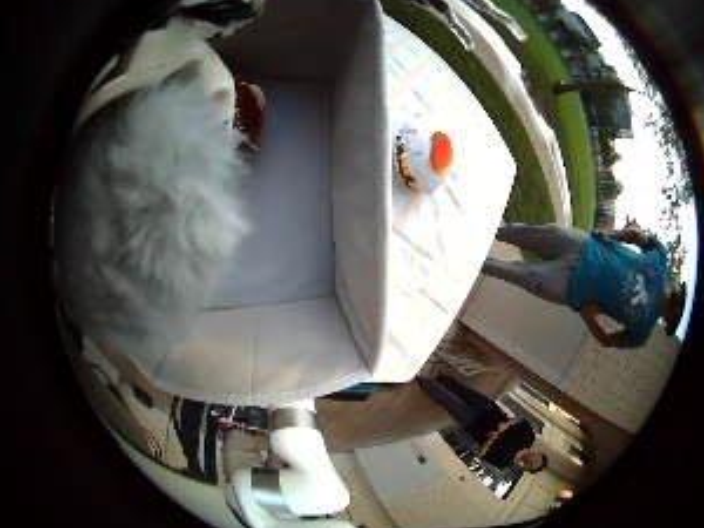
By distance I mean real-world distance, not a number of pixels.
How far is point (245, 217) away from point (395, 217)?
0.713 ft

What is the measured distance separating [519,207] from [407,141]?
2.315 meters

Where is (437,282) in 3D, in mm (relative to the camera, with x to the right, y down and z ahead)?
(176, 43, 343)

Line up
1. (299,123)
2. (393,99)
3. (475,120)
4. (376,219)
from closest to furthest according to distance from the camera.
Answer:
(376,219) → (299,123) → (393,99) → (475,120)

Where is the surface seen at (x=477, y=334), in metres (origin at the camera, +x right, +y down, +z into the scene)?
(1.260, 0.776, 1.508)

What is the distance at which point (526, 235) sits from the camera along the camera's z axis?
68.7 centimetres

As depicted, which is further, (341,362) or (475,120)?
(475,120)

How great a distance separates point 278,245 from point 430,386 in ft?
6.323

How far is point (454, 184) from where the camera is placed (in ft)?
0.935

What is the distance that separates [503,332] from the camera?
1.166m

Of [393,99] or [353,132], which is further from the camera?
[393,99]

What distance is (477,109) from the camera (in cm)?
24.4

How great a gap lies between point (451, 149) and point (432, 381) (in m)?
1.994

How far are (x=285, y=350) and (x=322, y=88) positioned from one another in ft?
1.068

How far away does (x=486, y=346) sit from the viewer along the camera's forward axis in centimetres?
134.9

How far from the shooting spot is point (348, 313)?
19.5cm

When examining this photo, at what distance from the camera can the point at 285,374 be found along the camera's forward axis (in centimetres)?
14.2

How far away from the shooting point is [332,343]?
0.174m

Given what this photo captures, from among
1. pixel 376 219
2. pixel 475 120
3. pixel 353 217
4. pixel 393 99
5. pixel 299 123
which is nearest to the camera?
pixel 376 219

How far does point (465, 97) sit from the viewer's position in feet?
0.747

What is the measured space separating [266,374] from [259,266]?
0.136m

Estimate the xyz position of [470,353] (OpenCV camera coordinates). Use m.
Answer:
(1.550, 1.273, 1.963)

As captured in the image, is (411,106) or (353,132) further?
(411,106)
